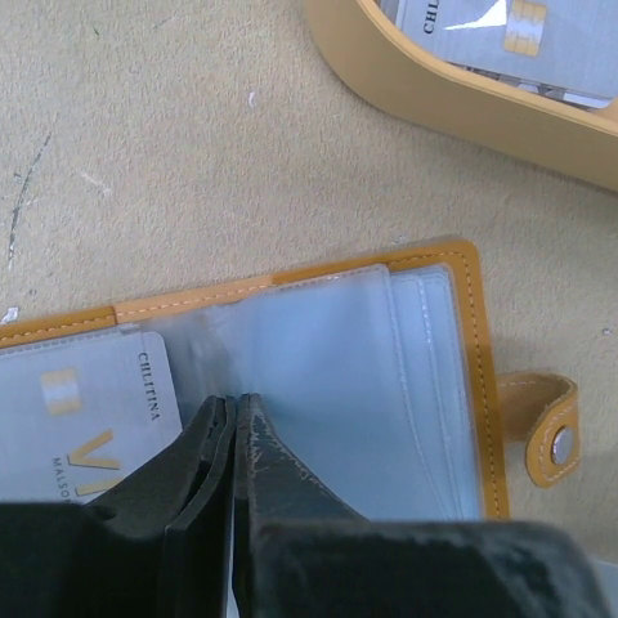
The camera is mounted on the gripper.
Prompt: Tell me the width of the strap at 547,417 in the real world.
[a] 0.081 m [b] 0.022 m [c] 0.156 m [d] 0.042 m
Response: [b]

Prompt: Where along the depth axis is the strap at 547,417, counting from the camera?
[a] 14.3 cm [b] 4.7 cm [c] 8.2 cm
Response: [a]

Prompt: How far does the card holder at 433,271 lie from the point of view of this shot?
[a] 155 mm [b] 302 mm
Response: [a]

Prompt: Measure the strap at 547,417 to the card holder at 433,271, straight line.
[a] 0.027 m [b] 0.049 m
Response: [b]

